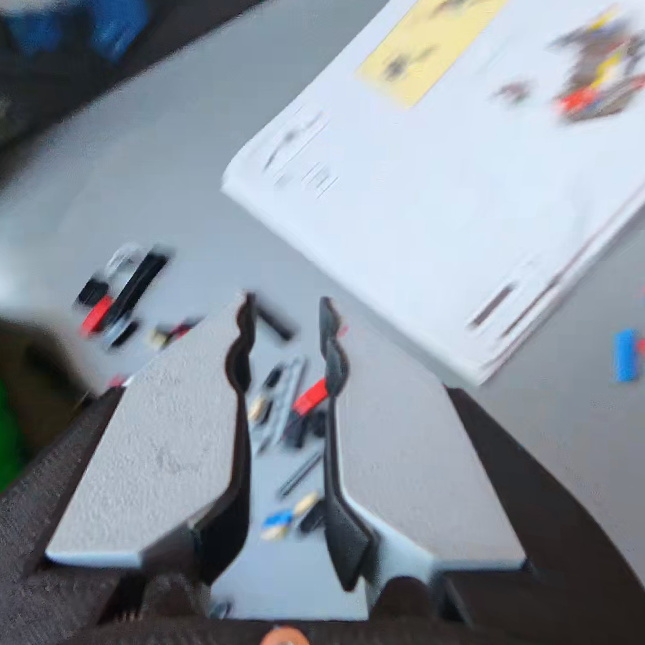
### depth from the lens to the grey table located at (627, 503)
8.3 inches.

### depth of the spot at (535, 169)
10.2 inches.

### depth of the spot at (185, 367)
3.9 inches.

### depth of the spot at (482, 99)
10.8 inches.

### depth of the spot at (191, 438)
3.1 inches.

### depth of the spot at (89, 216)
11.4 inches.

